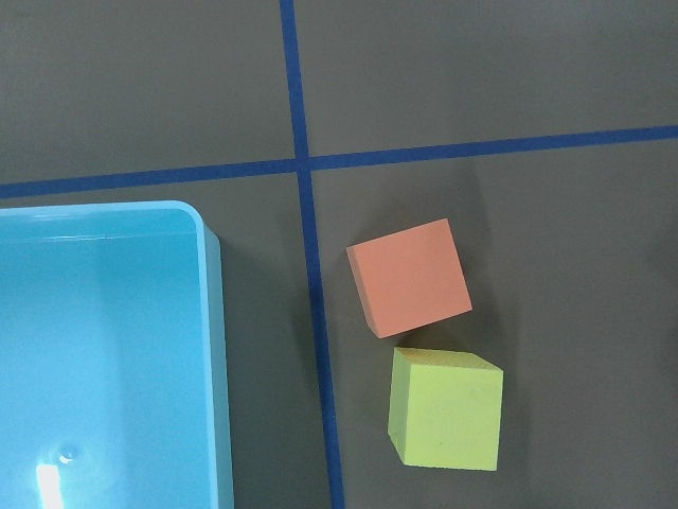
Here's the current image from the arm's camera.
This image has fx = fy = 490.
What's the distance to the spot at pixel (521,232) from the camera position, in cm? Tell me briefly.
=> Approximately 37.3 cm.
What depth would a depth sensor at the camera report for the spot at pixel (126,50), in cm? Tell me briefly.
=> Close to 35.2 cm.
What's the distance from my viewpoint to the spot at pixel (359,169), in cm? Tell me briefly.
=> Looks like 36.4 cm.
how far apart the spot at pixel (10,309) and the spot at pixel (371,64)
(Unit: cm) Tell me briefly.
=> Close to 31.3 cm.
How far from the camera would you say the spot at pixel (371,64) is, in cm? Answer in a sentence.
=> The camera is 36.4 cm from the spot at pixel (371,64).
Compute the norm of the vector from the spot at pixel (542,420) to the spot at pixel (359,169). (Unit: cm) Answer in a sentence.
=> I get 23.7 cm.
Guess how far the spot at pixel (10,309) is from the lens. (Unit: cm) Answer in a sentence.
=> It's about 34.6 cm away.
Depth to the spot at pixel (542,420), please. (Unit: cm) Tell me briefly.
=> Estimated at 37.7 cm.
